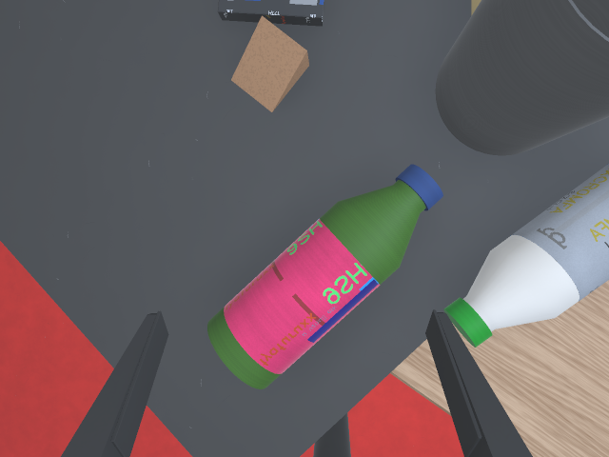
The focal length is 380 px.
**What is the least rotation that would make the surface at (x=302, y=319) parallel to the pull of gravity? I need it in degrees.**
72°

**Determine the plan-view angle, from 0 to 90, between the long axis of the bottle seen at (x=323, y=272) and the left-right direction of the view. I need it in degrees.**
43°

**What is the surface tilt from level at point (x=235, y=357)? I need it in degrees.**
2°

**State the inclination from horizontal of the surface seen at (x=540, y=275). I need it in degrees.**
15°

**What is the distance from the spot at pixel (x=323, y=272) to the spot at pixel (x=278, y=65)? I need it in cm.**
15.5 cm

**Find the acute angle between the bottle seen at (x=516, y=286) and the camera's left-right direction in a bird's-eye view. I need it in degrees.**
37°

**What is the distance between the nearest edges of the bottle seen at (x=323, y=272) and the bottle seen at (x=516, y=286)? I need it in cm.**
4.1 cm

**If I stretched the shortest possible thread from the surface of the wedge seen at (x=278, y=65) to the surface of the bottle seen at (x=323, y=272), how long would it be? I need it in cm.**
9.0 cm

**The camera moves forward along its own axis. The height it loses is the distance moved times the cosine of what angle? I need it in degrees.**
4°

